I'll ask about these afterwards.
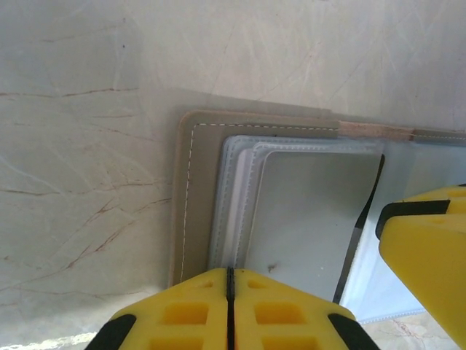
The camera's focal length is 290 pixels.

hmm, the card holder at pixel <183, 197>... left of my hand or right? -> left
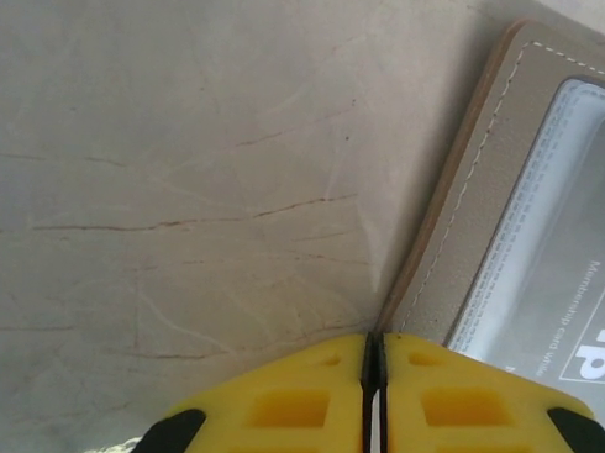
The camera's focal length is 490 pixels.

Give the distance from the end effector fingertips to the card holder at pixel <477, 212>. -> ~3.4 cm
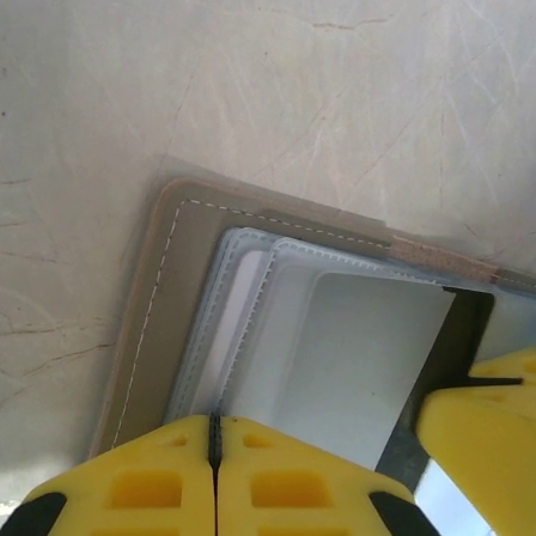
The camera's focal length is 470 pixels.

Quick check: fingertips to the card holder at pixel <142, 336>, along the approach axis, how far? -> ~0.6 cm
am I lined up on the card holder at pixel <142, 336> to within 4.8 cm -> yes
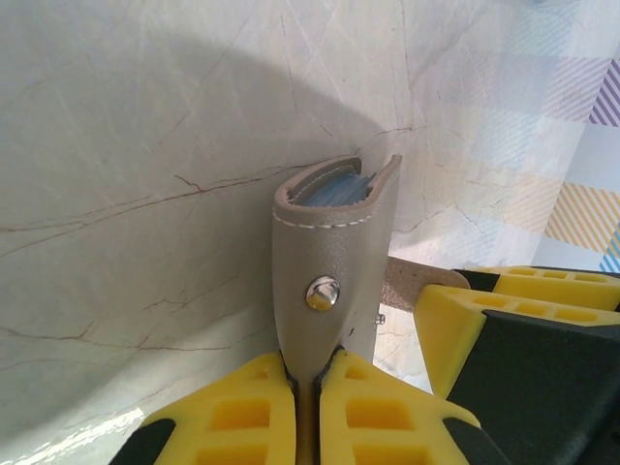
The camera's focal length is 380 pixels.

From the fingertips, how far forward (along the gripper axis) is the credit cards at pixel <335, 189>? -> ~3.4 cm
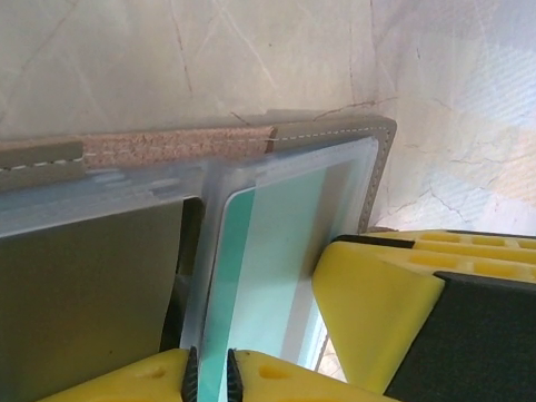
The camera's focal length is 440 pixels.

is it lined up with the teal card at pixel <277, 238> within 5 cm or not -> yes
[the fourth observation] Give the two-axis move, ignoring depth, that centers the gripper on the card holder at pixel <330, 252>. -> 0.4 cm right / 3.9 cm up
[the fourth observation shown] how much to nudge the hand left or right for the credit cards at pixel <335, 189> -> 0.8 cm right
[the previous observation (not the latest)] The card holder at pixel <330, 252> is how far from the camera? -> ~6.8 cm
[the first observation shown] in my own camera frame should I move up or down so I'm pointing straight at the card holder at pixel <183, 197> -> up
